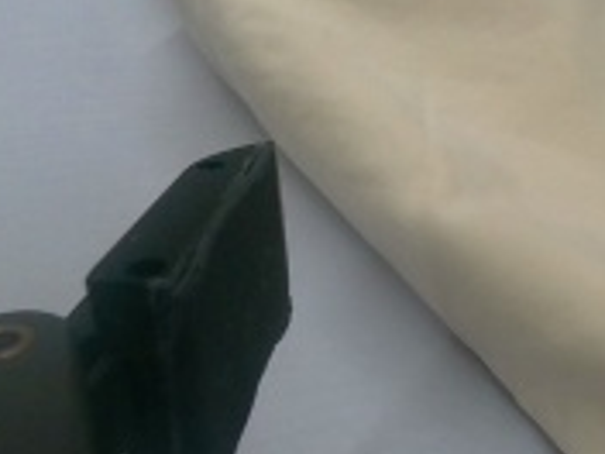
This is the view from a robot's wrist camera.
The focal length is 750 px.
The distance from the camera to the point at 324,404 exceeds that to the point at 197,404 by 0.09 meters.
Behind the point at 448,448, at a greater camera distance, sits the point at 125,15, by 0.08 meters.
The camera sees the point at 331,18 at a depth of 0.18 meters.
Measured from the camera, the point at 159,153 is 0.21 meters away.
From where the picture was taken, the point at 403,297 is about 0.18 meters away.
